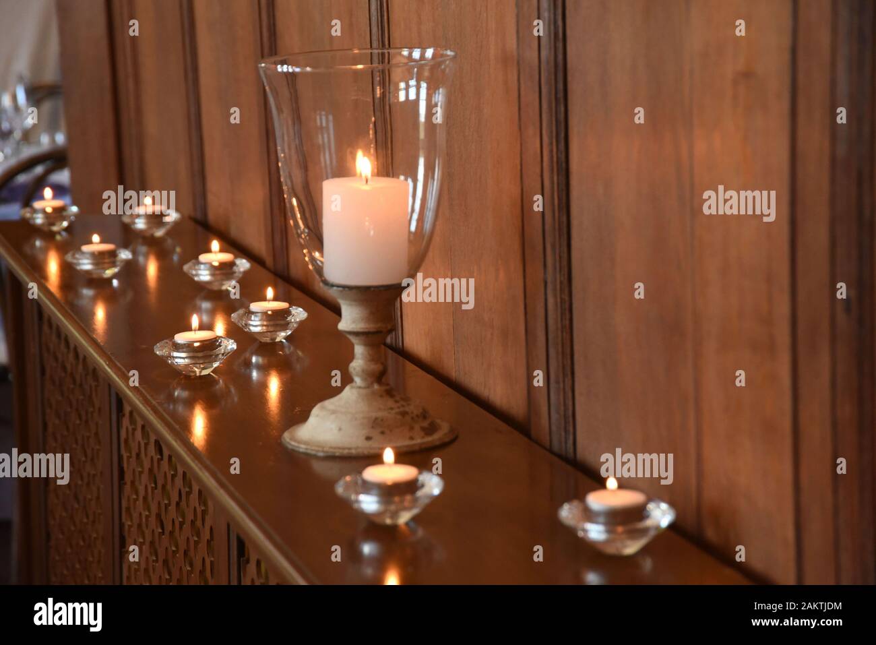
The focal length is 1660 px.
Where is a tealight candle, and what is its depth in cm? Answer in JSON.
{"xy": [616, 504], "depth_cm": 108.3}
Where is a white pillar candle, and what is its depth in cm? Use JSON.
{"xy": [364, 228], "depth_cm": 123.9}
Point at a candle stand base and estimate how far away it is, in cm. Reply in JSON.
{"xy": [367, 395], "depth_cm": 129.4}
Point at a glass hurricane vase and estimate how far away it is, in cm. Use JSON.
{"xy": [361, 216], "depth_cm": 123.9}
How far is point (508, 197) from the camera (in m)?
1.37
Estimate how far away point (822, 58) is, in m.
1.01
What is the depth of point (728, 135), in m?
1.08
